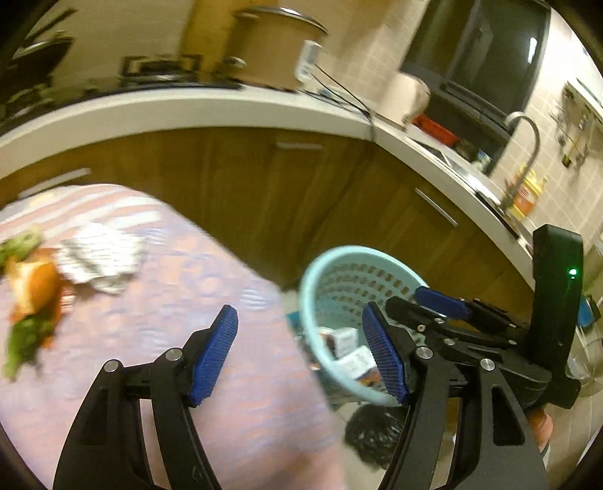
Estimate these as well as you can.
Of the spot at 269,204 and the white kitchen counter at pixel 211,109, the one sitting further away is the spot at 269,204.
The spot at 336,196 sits 72.0 centimetres from the camera.
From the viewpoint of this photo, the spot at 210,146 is 35.2 centimetres away.
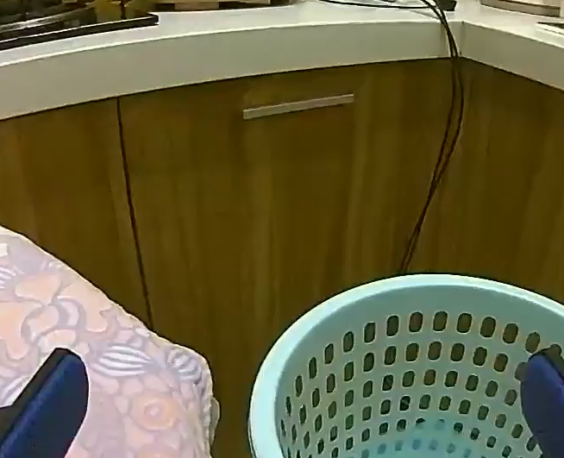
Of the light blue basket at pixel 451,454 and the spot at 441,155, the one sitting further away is the spot at 441,155.
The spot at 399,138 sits 67.5 centimetres from the camera.
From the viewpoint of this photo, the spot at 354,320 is 39.5 centimetres away.
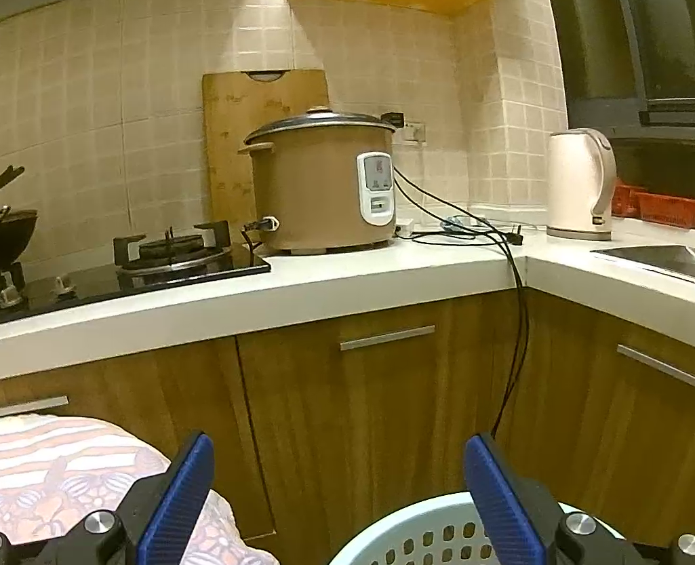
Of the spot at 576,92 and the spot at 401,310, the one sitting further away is the spot at 576,92.
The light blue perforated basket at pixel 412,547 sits 31.6 centimetres from the camera.
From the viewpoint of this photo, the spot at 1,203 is 77.1 centimetres away.
